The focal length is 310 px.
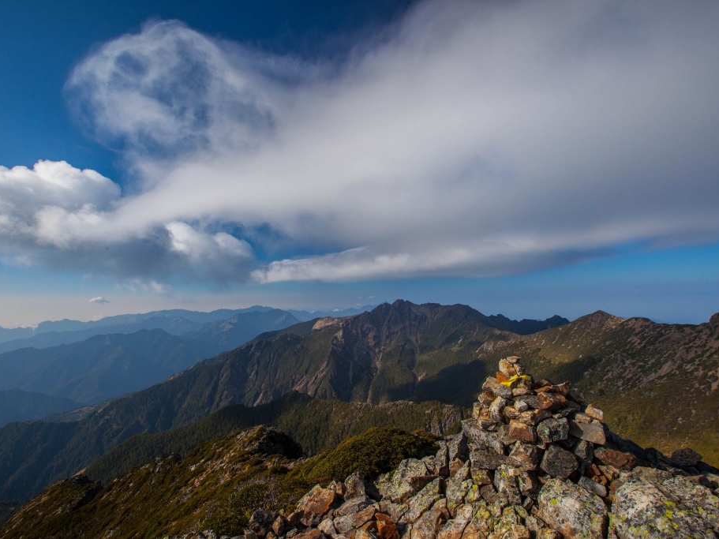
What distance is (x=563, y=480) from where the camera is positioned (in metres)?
18.7

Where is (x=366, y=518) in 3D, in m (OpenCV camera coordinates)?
(0.42, 17.28, 20.71)

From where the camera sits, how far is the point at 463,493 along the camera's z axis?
2036cm

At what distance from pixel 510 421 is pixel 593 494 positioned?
5634mm

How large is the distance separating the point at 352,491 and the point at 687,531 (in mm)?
20267

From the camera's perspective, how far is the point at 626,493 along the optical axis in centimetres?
1624

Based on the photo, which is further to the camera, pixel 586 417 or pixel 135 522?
pixel 135 522

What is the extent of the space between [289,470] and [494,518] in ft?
140

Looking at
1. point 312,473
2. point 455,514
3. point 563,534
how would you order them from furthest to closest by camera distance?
point 312,473 → point 455,514 → point 563,534

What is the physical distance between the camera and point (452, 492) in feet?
69.1

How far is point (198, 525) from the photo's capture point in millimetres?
28951

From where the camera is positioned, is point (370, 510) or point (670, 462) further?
point (670, 462)

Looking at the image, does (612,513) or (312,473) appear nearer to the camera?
(612,513)

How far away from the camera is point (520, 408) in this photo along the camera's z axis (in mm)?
22160

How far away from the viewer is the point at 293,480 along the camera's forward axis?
37.1 metres

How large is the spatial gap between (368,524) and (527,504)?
9.82 meters

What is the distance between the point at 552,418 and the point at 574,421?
143 centimetres

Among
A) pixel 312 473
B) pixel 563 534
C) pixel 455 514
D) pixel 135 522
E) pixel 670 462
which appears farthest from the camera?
pixel 135 522

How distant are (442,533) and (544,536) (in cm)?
551

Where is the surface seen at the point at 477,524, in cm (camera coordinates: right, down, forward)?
(687, 1524, 1803)

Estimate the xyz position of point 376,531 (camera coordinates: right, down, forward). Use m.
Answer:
(1.01, 17.30, 19.70)

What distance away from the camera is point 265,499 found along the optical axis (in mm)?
31513

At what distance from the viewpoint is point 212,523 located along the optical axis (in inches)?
1084
